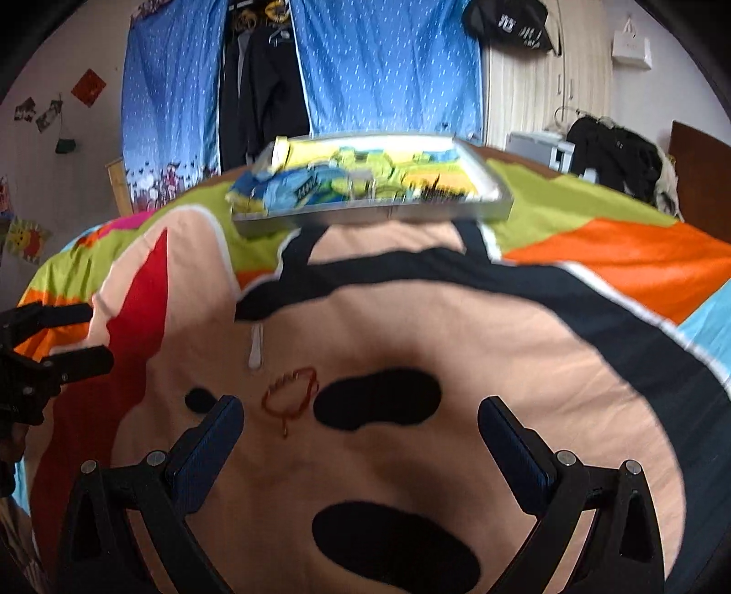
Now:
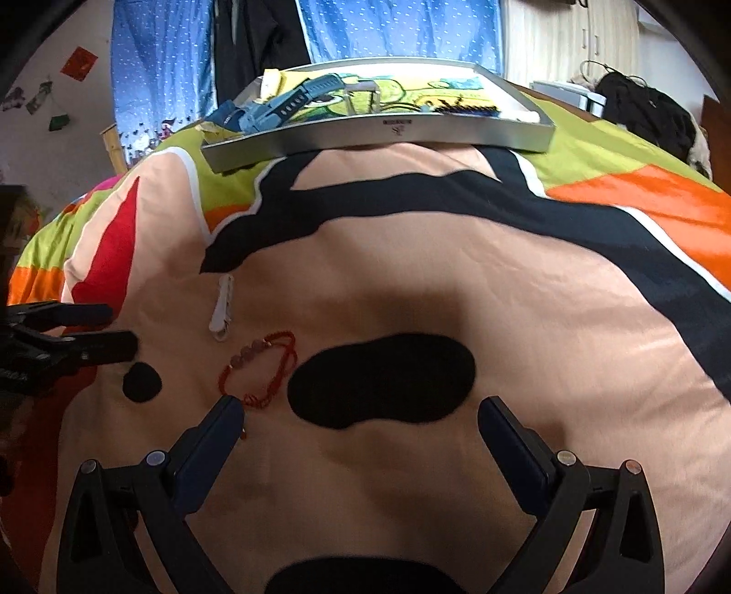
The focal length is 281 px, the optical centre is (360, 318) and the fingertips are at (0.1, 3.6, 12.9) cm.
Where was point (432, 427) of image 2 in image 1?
[414, 427]
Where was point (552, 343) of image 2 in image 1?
[494, 369]
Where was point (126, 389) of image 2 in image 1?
[188, 405]
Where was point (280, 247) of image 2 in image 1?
[300, 306]
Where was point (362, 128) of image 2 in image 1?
[360, 213]
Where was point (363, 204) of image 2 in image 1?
[362, 275]
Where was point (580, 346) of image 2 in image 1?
[515, 370]
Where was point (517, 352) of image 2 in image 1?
[470, 376]
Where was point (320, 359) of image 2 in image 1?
[334, 386]
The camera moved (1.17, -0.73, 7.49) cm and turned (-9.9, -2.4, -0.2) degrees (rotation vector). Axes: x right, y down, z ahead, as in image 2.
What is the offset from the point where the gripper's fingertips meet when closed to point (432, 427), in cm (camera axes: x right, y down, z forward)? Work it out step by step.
Same point in image 1: (414, 427)
Lens distortion: small
Corrected for the turn = (414, 427) rotated by (9.9, 2.4, 0.2) degrees = (423, 375)
Shift in y = 375 - 427 = -52 px
Pixels from centre = 375 - 318 = 57 px
Depth = (focal length × move down - pixels from centre × move ahead) / shift = (281 × (-0.73) - 57 × 7.49) / (-52) = (-205.13 - 426.93) / (-52) = -632.06 / (-52) = 12.2 cm
Right of the camera ≈ 3.4 cm
Down from the camera ≈ 5.1 cm
From the fingertips = (right, down, depth) - fingertips = (3.4, 5.1, 12.2) - (0.1, 3.6, 12.9) = (3.3, 1.5, -0.7) cm
Between the fingers? maybe
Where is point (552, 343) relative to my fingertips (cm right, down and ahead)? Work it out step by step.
Same point in image 1: (494, 369)
Lens distortion: too large to triangulate
Estimated depth ≈ 12.3 cm
Right of the camera ≈ 10.1 cm
Down from the camera ≈ 1.3 cm
From the fingertips = (right, down, depth) - fingertips = (10.1, 1.3, 12.3) - (0.1, 3.6, 12.9) = (10.0, -2.3, -0.6) cm
Between the fingers? no
